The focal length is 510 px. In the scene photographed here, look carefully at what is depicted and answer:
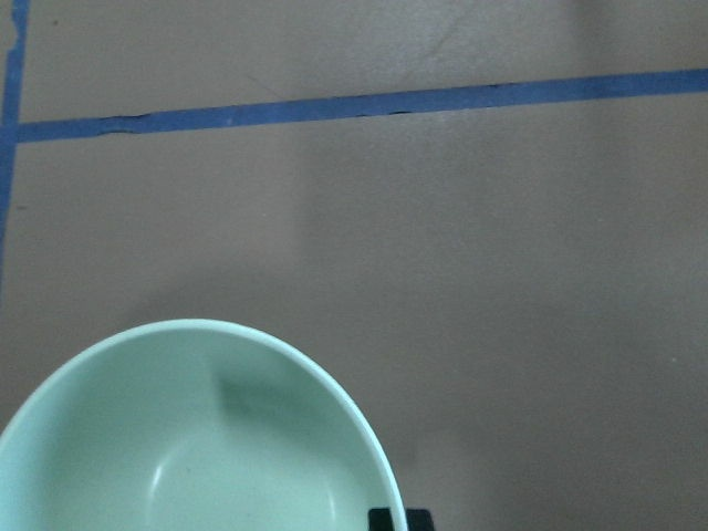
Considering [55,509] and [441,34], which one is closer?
[55,509]

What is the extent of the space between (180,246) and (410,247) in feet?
0.333

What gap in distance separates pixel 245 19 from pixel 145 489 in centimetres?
20.8

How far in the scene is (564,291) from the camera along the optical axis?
0.200m

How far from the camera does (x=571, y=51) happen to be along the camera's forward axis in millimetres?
215

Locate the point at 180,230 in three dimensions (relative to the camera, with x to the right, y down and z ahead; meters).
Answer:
(-0.078, -0.015, 0.228)

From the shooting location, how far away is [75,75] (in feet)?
0.816

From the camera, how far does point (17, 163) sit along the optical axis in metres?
0.246

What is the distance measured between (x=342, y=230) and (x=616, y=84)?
128 mm

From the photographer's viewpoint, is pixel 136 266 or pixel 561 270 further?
pixel 136 266

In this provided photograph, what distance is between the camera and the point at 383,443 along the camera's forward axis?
20.2cm

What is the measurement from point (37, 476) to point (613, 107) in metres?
0.254

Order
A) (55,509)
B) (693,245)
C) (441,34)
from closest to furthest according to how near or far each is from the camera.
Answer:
(55,509), (693,245), (441,34)

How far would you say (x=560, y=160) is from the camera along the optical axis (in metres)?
0.208

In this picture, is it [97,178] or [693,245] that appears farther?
[97,178]

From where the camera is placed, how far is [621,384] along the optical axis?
19.2 cm

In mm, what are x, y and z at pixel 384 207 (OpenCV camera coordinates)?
(12, -24, 216)

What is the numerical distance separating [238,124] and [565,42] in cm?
14.6

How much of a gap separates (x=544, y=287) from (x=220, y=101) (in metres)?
0.164

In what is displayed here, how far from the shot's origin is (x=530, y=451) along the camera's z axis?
0.634 ft

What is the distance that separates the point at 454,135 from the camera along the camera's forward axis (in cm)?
21.6

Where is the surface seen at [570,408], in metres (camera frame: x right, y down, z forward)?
(0.081, 0.055, 0.194)

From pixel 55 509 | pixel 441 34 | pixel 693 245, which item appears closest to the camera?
pixel 55 509
